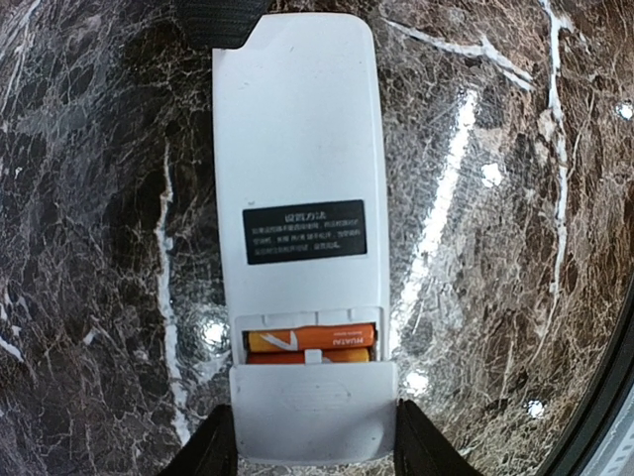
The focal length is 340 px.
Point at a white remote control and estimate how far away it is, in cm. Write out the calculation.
Position in the image: (297, 129)
Edge pixels: (220, 245), (387, 233)
Size in the image = √((387 - 220)² + (245 - 233)²) = 167 px
Physical size ≈ 5.2 cm
Distance from the camera = focal length × physical size / size in the image = 340 × 5.2 / 167 = 10.6 cm
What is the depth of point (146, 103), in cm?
11.2
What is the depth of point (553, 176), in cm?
12.3
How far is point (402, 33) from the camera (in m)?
0.114
